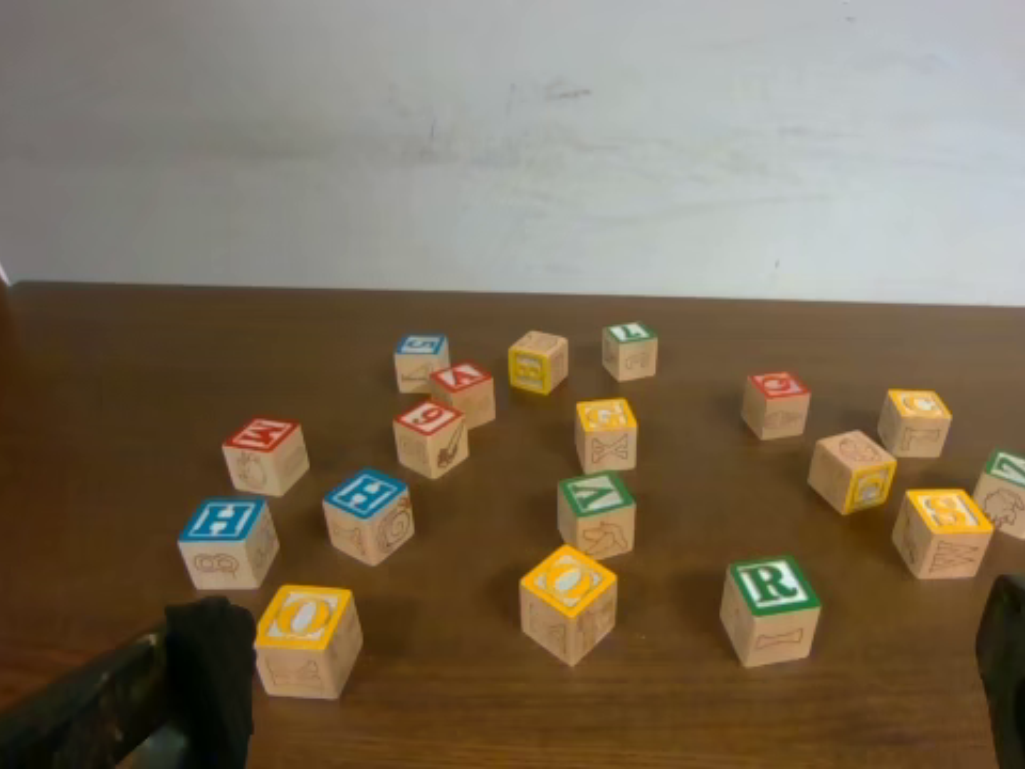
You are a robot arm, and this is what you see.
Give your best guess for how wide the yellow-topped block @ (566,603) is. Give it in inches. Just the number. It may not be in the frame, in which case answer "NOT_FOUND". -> 1.8
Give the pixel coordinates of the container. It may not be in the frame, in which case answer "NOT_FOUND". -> NOT_FOUND
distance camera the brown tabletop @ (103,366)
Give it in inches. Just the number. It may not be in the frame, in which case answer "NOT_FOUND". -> 20.1
